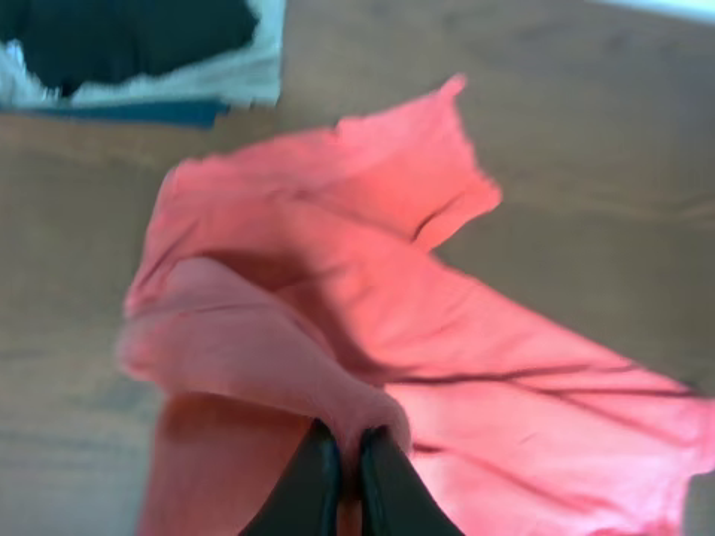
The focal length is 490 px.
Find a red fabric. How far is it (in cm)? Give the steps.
Pixel: (361, 183)
Opposite edges: (434, 94), (434, 495)
Size in pixels = 495 - 94 = 401 px
Physical size ~ 42.2 cm
Distance = focal length * physical size / size in pixels = 490 * 42.2 / 401 = 51.6 cm
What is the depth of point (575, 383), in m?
0.487
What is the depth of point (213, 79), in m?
0.465
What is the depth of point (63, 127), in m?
0.460
